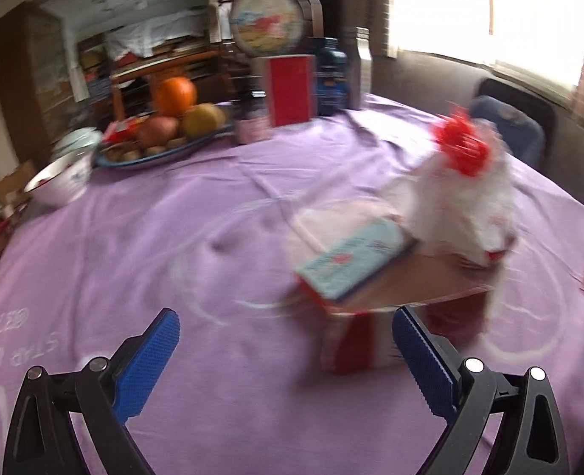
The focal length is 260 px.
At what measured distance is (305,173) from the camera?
0.327 m

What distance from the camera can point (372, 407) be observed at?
4.86 inches

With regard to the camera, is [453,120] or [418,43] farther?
[418,43]

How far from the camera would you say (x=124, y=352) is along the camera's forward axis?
0.071 metres

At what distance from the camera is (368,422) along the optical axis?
0.382ft

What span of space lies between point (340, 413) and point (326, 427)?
0.037ft

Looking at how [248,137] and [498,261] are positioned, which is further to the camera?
[248,137]

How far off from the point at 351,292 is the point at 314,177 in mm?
173

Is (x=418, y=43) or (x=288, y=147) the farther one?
(x=418, y=43)

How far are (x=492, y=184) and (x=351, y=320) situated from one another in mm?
149

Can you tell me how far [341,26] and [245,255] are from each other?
1766 mm

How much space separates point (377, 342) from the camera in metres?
0.137

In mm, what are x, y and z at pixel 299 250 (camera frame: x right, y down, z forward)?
(6, 11, 224)

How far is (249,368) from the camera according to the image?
0.483 ft

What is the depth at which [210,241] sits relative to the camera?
232 mm

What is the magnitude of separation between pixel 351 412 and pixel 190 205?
0.850 feet

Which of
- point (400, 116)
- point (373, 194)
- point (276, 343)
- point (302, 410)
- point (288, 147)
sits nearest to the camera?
point (302, 410)

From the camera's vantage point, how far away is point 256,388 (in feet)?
0.449

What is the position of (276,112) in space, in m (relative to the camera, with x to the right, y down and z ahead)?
(-0.029, -0.239, 0.460)

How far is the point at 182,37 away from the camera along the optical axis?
11.330ft

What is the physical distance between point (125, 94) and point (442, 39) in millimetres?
3486

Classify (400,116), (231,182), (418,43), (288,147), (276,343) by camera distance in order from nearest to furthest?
1. (276,343)
2. (231,182)
3. (288,147)
4. (400,116)
5. (418,43)

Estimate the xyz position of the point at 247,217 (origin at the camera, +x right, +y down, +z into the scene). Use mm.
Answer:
(-44, -20, 256)
